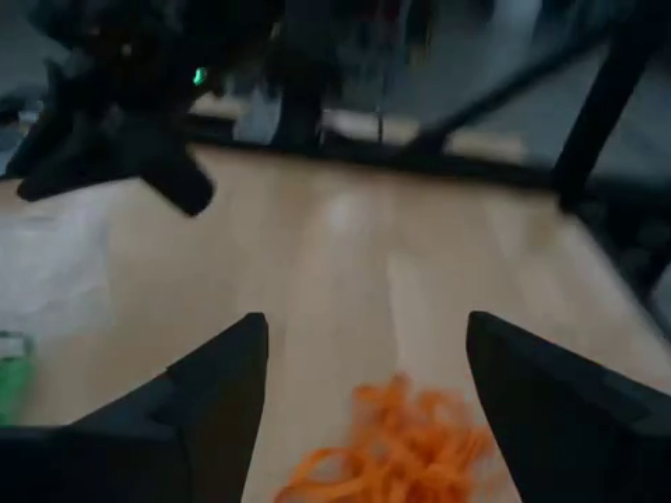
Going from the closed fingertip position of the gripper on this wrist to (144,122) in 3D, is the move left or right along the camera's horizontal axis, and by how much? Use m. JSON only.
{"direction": "left", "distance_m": 0.117}

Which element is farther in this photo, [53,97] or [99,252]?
[99,252]

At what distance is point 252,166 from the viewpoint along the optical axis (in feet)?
1.844

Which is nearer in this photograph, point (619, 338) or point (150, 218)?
point (619, 338)

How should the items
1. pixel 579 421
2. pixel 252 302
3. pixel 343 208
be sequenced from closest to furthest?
pixel 579 421, pixel 252 302, pixel 343 208

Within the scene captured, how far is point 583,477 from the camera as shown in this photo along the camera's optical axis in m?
0.067

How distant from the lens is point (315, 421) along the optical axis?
0.291m

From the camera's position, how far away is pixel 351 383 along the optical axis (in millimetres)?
320

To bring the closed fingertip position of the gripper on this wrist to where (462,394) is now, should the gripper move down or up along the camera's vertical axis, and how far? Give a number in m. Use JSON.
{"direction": "down", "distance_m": 0.083}

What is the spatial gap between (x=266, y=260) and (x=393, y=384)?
16.7cm

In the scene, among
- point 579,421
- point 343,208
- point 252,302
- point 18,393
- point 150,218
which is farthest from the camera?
point 343,208

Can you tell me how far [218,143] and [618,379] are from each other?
22.40 inches

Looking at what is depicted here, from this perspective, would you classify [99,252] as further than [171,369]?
Yes

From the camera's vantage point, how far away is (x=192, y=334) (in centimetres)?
33.5

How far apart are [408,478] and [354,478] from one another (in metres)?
0.030

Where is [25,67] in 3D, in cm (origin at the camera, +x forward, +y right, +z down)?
(255.8, -177.1, -105.1)

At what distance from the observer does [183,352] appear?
1.053ft

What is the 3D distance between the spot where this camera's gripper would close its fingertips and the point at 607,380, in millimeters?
50

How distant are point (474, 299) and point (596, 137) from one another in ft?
1.010

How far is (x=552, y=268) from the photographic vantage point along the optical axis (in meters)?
0.472

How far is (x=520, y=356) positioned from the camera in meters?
0.083

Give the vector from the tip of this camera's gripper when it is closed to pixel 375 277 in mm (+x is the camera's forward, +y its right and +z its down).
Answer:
(310, 27, 4)

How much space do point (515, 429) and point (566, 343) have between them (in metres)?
0.342

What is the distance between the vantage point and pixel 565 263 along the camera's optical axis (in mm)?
485

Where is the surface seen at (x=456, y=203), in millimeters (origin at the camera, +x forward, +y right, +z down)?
(560, 149, -59)

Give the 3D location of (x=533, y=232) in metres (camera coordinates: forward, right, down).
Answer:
(0.529, 0.231, -0.022)

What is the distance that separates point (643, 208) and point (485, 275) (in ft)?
1.081
